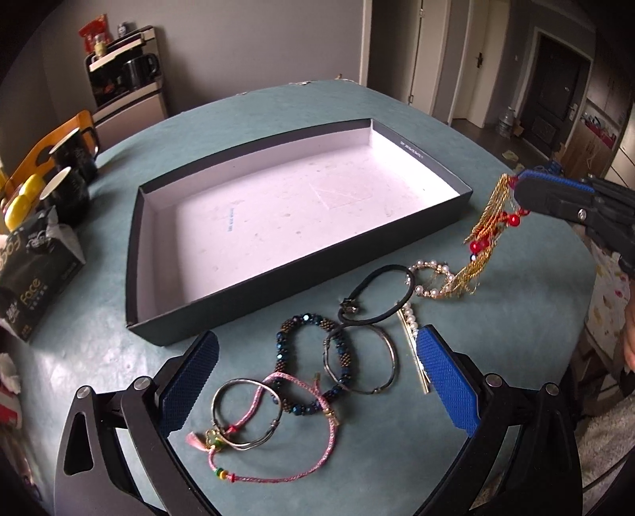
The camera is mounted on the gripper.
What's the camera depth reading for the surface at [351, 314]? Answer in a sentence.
From where the picture was taken, the surface at [351, 314] is about 165mm away.
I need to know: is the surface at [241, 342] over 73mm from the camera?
Yep
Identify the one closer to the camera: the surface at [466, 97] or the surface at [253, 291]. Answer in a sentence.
The nearer to the camera, of the surface at [466, 97] and the surface at [253, 291], is the surface at [253, 291].
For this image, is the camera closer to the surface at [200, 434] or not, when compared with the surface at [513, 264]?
Yep
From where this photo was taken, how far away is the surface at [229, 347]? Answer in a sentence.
Relative to the camera, the surface at [229, 347] sits at a depth of 152mm.
